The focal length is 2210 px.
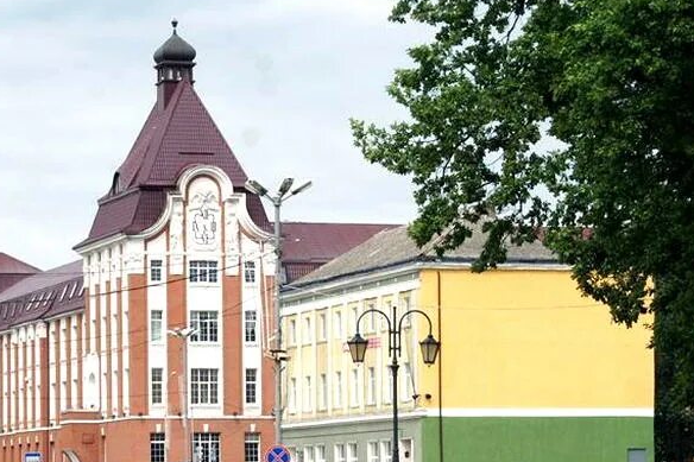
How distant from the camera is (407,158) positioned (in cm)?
3851

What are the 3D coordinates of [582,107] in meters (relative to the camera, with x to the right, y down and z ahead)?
(3.50, -1.83, 33.08)

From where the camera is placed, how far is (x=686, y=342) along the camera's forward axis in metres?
36.7

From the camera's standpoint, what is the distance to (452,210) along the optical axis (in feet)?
125

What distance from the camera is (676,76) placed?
105ft

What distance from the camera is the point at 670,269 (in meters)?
36.1

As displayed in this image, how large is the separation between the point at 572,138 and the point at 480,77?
2733 millimetres

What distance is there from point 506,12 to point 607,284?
551cm

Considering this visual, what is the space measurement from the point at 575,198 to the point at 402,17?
510cm

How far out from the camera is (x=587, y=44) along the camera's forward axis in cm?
3255

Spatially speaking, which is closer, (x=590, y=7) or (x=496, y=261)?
(x=590, y=7)

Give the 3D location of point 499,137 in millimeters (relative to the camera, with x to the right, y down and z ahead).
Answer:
(2596, -1595, 37862)

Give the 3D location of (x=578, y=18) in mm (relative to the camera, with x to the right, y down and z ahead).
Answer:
(3681, -3387, 35588)

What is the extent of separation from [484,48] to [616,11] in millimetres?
6547

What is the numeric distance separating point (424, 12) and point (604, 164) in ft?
20.9

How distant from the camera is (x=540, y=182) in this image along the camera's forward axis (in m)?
37.6

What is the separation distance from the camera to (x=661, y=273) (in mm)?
36750

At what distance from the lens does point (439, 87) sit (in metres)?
38.7

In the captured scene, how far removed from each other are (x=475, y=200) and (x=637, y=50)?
23.1 ft
